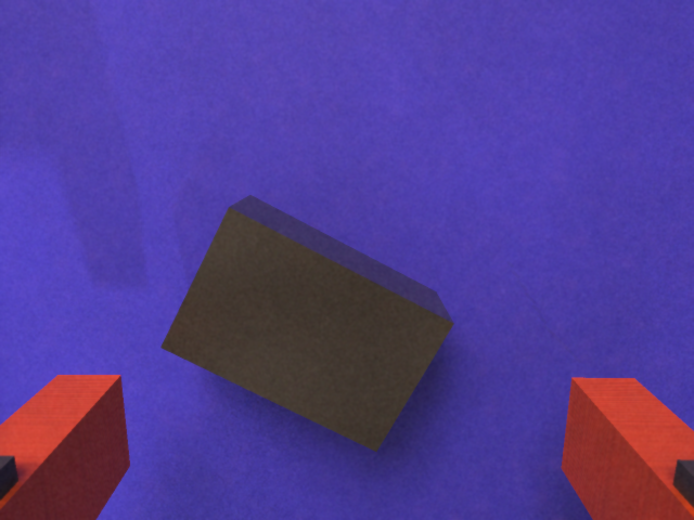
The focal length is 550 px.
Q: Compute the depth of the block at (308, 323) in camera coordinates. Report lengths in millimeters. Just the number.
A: 113
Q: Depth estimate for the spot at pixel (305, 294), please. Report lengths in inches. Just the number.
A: 4.4
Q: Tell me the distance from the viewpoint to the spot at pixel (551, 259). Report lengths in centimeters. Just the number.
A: 13.5
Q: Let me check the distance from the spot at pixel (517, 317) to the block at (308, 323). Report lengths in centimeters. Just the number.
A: 5.7
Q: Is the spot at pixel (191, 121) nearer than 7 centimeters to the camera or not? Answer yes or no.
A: no
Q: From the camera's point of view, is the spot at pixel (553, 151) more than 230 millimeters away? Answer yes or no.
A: no
